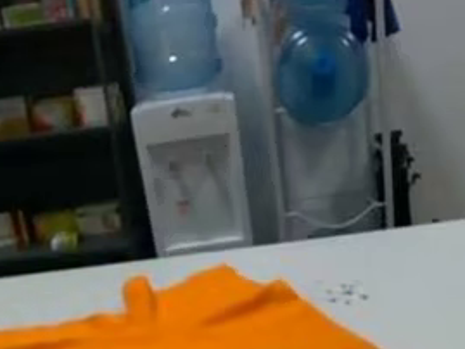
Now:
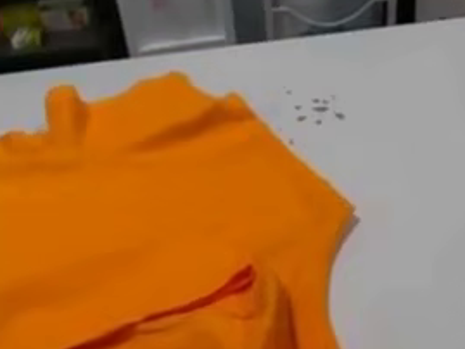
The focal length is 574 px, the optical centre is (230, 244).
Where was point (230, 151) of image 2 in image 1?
[281, 325]
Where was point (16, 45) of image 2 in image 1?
[54, 247]
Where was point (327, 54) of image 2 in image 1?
[348, 250]
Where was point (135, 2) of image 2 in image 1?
[165, 210]
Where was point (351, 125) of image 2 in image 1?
[377, 304]
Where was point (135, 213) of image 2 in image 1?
out of view
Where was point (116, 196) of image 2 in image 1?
out of view
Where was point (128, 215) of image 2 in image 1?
out of view
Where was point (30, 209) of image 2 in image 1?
out of view
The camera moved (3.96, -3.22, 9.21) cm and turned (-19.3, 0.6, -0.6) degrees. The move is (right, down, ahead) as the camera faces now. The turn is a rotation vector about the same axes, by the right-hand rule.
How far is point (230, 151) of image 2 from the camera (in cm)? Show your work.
In image 1: (281, 325)
Lens distortion: small
Without the rotation = (281, 325) rotated by (19.3, -0.6, 0.6) degrees = (276, 130)
Parallax in x = 276 - 230 = 46 px
Pixels from centre = 276 - 230 = 46 px
Depth = (focal length * move right - pixels from centre * move ahead) / parallax = (574 * 3.96 - 46 * 9.21) / 46 = (2273.04 - 423.66) / 46 = 1849.38 / 46 = 40.2 cm
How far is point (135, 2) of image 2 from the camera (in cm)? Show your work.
In image 1: (165, 210)
Lens distortion: small
Without the rotation = (165, 210) rotated by (19.3, -0.6, 0.6) degrees = (155, 3)
Parallax in x = 155 - 135 = 20 px
Pixels from centre = 155 - 230 = -75 px
Depth = (focal length * move right - pixels from centre * move ahead) / parallax = (574 * 3.96 - (-75) * 9.21) / 20 = (2273.04 - (-690.75)) / 20 = 2963.79 / 20 = 148.2 cm
